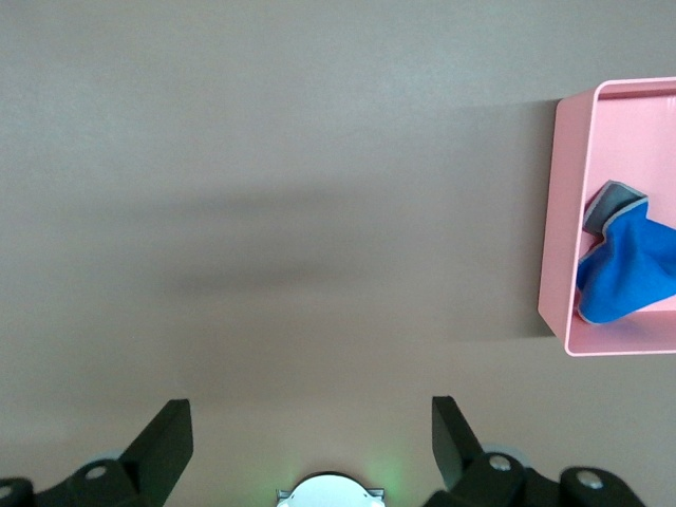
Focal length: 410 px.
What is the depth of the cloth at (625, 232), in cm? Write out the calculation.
True size ≈ 16.9 cm
Edge pixels: (625, 185), (625, 315)
Size in pixels = 315 - 185 = 130 px
Distance = focal length * true size / size in pixels = 410 * 16.9 / 130 = 53.3 cm
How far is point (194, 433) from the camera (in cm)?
68.1
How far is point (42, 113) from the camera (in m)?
0.54
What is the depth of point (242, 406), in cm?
66.2
